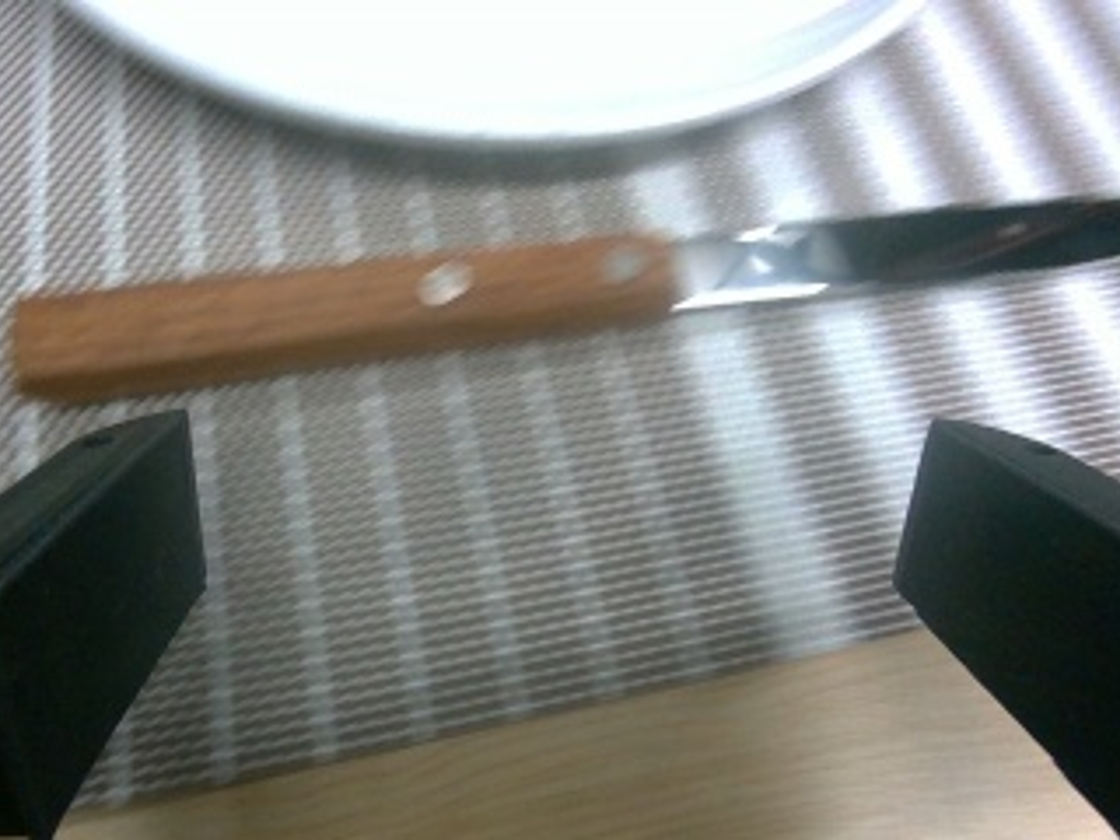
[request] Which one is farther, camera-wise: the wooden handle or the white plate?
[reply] The white plate.
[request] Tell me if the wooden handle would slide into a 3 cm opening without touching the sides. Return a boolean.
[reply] True
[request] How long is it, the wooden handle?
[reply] 9 cm.
